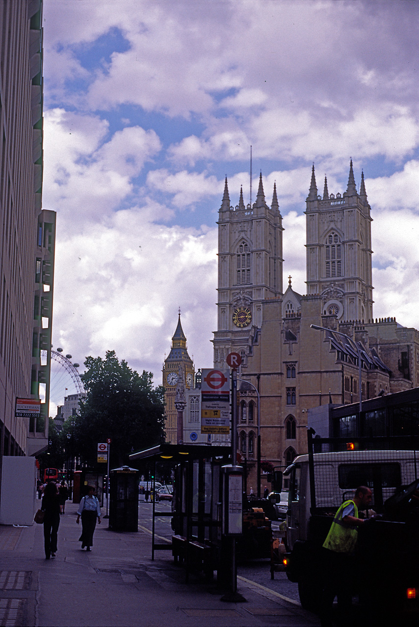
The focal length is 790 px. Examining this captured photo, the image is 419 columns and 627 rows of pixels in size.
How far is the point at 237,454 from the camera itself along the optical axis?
18609 millimetres

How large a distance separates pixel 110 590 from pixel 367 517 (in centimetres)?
498

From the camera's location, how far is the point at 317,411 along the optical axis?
62.5 metres

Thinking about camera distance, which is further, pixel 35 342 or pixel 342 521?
pixel 35 342

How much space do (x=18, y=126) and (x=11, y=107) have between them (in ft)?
17.2

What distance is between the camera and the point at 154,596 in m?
13.0

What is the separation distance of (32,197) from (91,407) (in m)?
31.4

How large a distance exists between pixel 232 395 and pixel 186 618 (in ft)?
12.8

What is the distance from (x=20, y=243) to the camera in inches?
1501

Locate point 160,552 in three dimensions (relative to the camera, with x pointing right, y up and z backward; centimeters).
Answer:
(-136, -656, -2170)

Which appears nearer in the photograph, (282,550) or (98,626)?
(98,626)

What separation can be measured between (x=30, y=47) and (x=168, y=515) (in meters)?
27.5

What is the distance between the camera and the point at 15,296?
37125mm

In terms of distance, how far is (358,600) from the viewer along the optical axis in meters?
10.8

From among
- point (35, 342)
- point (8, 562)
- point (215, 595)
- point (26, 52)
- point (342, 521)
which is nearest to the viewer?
point (342, 521)

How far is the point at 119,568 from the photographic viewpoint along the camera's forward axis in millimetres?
16703

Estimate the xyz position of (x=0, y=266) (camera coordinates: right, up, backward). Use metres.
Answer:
(-6.76, 1.51, -25.59)

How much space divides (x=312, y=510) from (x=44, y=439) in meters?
56.8

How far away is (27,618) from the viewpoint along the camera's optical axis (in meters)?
10.2

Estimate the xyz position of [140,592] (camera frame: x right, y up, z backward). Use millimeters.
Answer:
(-1159, -4713, -13352)

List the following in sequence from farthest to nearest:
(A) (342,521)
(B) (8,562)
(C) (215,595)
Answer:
(B) (8,562)
(C) (215,595)
(A) (342,521)

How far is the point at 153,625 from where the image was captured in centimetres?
1032

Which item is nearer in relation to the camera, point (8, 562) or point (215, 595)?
point (215, 595)
